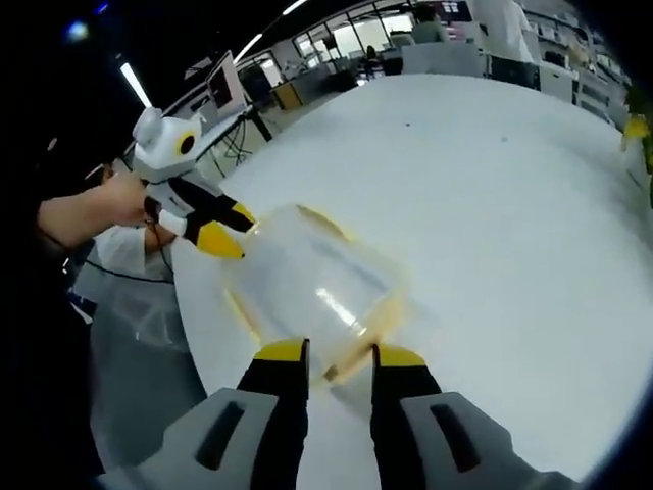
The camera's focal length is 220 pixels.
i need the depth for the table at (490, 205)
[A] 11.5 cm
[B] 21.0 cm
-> [B]
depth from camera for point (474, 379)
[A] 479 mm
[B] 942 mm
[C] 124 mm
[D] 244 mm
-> [C]
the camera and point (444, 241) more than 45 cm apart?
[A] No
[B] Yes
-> [A]
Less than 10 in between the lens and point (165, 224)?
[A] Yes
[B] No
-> [A]
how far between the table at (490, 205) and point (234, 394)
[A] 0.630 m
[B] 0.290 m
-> [B]
